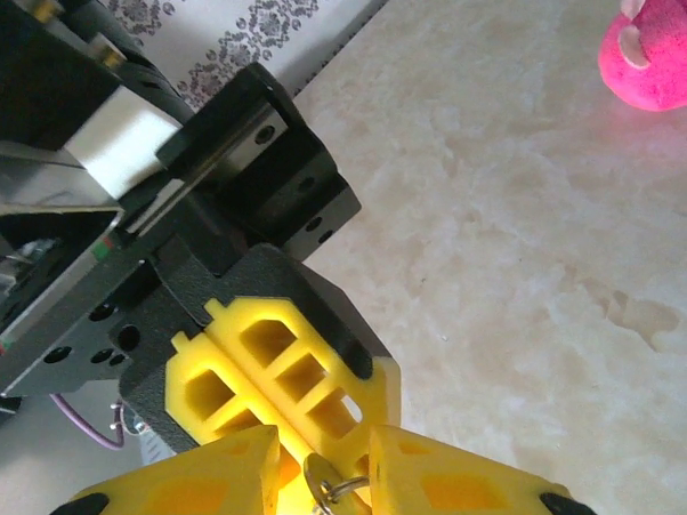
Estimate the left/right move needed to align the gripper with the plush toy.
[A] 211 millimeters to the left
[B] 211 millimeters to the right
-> [B]
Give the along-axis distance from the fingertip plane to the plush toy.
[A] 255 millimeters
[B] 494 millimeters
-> [A]
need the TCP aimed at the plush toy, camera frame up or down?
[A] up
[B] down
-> [A]
